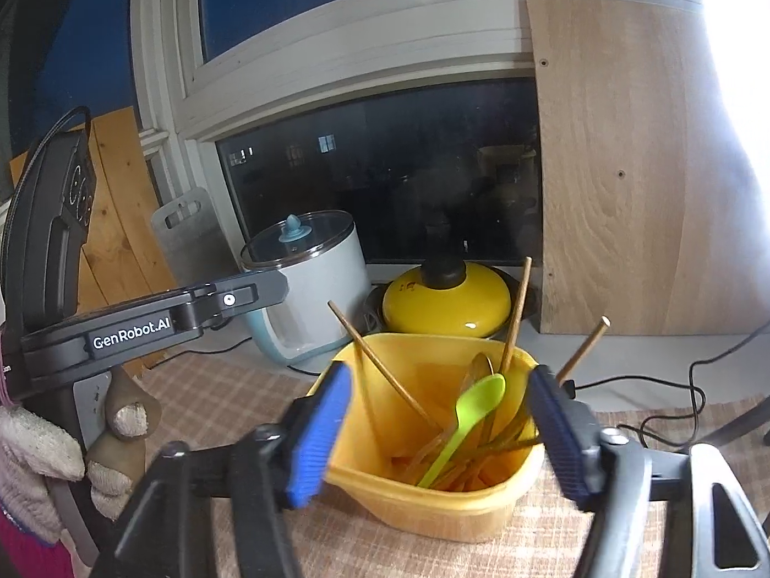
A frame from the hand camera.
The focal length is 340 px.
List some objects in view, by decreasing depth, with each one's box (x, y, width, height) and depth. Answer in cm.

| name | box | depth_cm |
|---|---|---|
| gray cutting board | [151, 187, 88, 99] | 53.4 |
| white electric pot | [241, 210, 129, 155] | 38.8 |
| yellow pot lid | [383, 258, 128, 79] | 35.2 |
| yellow plastic container | [326, 333, 218, 209] | 25.6 |
| wooden chopstick | [467, 257, 65, 219] | 21.0 |
| green spoon | [417, 374, 89, 114] | 19.3 |
| wooden chopstick | [466, 435, 76, 26] | 19.0 |

